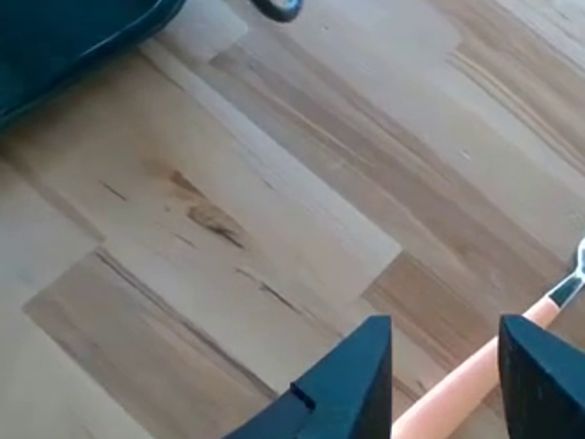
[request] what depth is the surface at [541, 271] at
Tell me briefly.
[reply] Somewhere near 267 mm.
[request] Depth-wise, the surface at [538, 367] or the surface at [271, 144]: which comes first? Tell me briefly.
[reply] The surface at [538, 367] is closer to the camera.
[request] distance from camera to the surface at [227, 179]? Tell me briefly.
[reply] It's 288 mm away.
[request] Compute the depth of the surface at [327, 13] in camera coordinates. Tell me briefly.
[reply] 333 mm, roughly.
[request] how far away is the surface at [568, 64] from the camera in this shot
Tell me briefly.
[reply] The depth is 320 mm.
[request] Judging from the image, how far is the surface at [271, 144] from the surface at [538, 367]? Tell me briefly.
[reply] roughly 232 mm
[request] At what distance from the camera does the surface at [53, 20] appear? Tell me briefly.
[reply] Approximately 323 mm.
